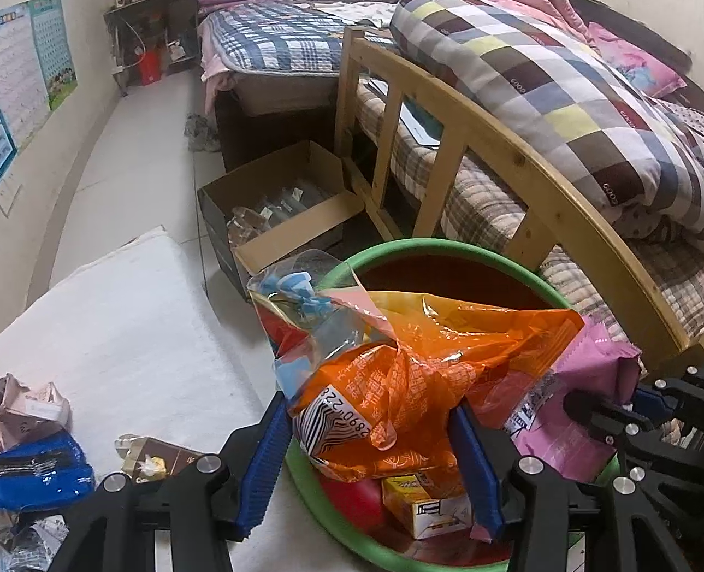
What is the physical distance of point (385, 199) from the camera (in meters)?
0.645

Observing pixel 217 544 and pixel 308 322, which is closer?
pixel 217 544

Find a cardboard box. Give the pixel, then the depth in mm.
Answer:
(278,206), 754 mm

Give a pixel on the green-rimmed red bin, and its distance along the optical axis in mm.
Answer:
(425,247), 248 mm

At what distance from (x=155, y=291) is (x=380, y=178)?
46.5 cm

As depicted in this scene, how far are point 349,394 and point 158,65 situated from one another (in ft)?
9.057

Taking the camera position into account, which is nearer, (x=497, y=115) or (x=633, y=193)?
(x=633, y=193)

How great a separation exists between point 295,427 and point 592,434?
137mm

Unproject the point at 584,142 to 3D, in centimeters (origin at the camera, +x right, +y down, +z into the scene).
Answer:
(26.7, -17.8, 30.0)

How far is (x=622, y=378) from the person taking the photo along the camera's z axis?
0.119 metres

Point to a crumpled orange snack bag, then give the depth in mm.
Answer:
[414, 387], 94 mm

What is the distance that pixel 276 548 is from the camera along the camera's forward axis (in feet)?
0.480

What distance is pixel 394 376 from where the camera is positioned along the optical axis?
9.4 cm

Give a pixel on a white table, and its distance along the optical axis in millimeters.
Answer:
[114, 331], 221 millimeters

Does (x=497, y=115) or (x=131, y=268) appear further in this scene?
(x=497, y=115)

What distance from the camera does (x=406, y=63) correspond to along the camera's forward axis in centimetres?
41.2

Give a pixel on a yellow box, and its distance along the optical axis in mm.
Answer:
(425, 507), 232 mm

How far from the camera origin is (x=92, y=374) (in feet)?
0.648

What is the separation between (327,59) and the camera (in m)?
0.602

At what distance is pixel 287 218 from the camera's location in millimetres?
733

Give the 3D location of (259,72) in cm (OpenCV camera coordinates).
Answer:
(-18.2, -41.7, 54.2)

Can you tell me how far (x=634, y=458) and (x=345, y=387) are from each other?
121 mm
